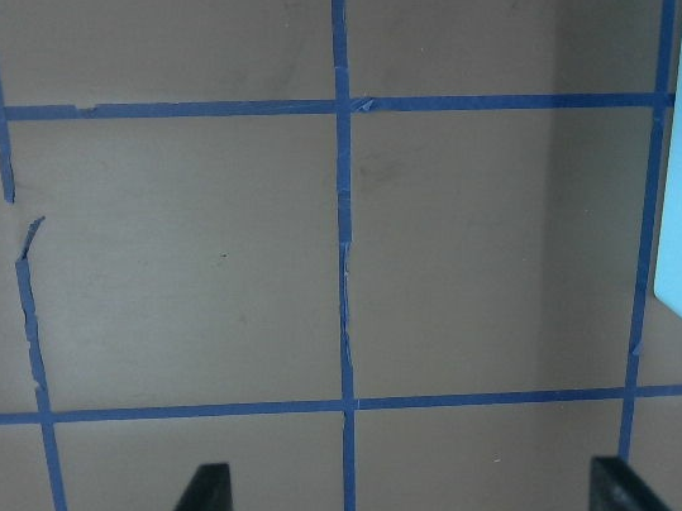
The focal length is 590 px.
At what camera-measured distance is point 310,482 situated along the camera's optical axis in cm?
50.6

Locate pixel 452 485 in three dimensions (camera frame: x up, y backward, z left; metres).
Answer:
(-0.200, -0.508, -0.097)

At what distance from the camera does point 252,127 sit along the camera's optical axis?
0.433 meters

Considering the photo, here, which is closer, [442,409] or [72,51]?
[72,51]

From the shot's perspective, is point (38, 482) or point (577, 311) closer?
point (577, 311)

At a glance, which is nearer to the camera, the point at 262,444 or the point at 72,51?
the point at 72,51

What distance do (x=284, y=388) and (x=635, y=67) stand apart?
14.42 inches

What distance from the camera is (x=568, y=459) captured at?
504mm

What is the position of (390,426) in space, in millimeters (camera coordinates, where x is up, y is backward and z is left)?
(-145, -494, -42)

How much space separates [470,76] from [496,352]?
0.718 ft

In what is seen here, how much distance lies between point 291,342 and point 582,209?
0.252 meters

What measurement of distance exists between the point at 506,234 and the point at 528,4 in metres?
0.167

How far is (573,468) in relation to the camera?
0.506 meters

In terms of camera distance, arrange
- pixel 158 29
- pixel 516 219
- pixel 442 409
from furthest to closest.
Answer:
pixel 442 409
pixel 516 219
pixel 158 29

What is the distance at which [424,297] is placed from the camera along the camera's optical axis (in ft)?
1.531

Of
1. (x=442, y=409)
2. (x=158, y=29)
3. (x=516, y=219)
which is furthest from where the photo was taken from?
(x=442, y=409)

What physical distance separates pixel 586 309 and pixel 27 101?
0.451 meters

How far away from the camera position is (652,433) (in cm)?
49.9

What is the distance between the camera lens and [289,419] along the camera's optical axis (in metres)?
0.491

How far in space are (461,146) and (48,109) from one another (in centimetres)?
29.9

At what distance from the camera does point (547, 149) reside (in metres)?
0.440

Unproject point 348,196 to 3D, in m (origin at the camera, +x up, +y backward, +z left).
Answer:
(0.045, -0.446, -0.006)

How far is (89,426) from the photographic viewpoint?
19.30 inches
